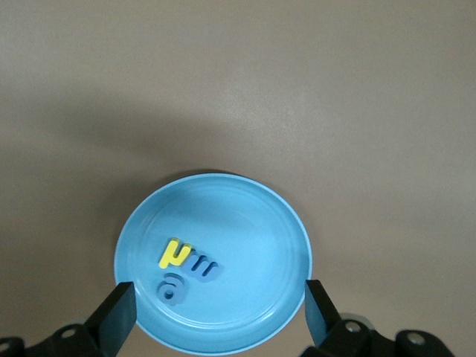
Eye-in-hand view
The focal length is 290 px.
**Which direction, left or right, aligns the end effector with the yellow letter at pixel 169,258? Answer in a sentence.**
From the hand's current position, the yellow letter at pixel 169,258 is to the left.

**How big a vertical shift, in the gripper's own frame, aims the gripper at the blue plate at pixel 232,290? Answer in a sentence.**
In the wrist camera image, the vertical offset of the blue plate at pixel 232,290 from the gripper's pointing line is 3.1 inches down.

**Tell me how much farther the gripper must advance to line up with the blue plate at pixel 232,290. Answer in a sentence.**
The approach depth from the fingertips to the blue plate at pixel 232,290 is about 5.6 inches.

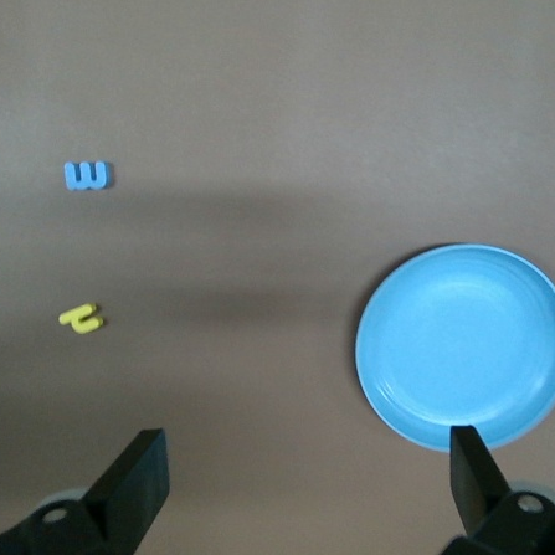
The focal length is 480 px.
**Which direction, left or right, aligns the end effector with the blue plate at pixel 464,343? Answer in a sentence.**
From the hand's current position, the blue plate at pixel 464,343 is to the right.

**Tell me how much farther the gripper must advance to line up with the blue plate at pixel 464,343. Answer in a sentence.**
The approach depth from the fingertips to the blue plate at pixel 464,343 is about 11.2 inches.

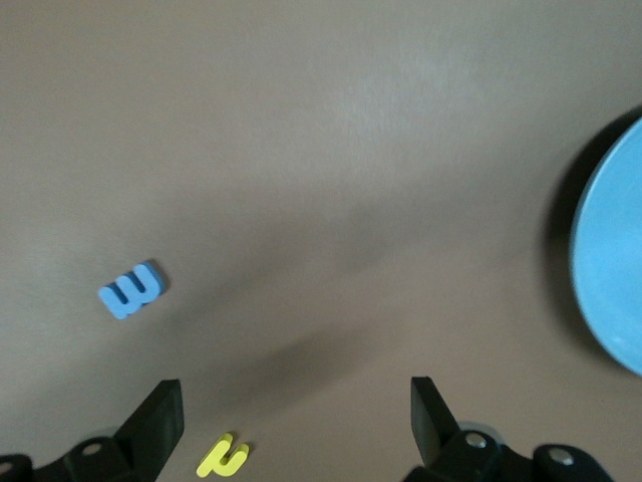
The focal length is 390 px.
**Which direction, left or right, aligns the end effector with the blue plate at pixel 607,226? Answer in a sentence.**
From the hand's current position, the blue plate at pixel 607,226 is to the right.

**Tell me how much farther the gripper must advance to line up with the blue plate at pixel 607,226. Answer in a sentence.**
The approach depth from the fingertips to the blue plate at pixel 607,226 is about 3.7 inches.

